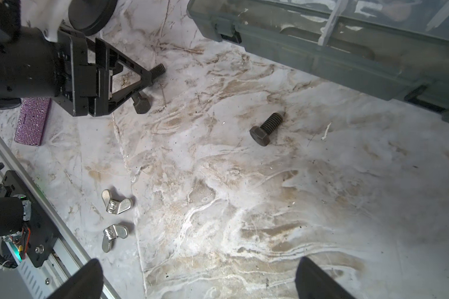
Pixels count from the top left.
Is the smoky-grey organizer box located at (377,49) sitting left or right of the fingertips? Use a full sentence. To line up with the smoky-grey organizer box located at (377,49), the gripper must shift right.
Is the black screw located at (261,132) to your left, gripper-wise? Return a boolean. False
Before grasping, in my camera's picture, do I need to go up or down to point straight at the smoky-grey organizer box located at (377,49)? Use a full sentence. In this camera frame, the fingers aim at the smoky-grey organizer box located at (377,49) once they move up.
According to the camera on the gripper, do we move up or down to point at the black screw located at (261,132)? Use a full sentence. In the wrist camera frame, the gripper points at the black screw located at (261,132) by going up.
